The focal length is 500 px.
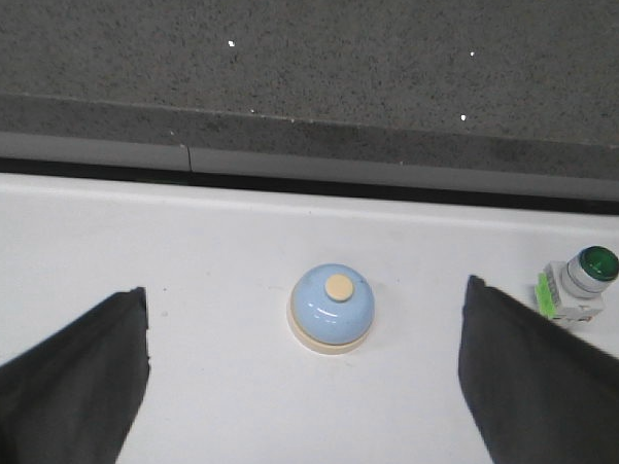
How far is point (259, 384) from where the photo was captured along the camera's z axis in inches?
13.74

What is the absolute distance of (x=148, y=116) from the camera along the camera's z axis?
0.353m

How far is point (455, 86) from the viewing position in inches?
15.51

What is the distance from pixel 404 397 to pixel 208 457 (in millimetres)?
135

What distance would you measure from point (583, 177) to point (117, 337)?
408 mm

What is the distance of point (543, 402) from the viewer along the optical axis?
3.23 inches

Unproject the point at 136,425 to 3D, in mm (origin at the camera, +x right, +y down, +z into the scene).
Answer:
(-109, 121, 326)

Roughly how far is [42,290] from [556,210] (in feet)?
1.406

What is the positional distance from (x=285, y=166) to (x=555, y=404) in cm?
35.4

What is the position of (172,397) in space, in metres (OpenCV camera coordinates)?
(-0.089, 0.108, 0.337)

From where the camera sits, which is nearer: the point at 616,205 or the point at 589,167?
the point at 589,167

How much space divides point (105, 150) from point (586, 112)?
379mm

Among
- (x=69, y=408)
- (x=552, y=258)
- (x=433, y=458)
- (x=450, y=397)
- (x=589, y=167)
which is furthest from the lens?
(x=552, y=258)

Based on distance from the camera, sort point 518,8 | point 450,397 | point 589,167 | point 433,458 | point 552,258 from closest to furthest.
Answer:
1. point 433,458
2. point 450,397
3. point 589,167
4. point 552,258
5. point 518,8

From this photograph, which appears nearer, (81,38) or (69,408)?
(69,408)

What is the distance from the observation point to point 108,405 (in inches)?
3.47

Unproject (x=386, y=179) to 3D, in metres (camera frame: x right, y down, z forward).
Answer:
(0.067, -0.046, 0.437)

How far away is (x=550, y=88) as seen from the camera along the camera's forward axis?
0.404m

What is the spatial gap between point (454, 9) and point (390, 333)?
296 mm

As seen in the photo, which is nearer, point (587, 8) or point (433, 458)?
point (433, 458)

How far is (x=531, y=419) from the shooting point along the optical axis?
84 mm

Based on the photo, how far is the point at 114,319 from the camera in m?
0.093

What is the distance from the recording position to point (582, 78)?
41.5 centimetres
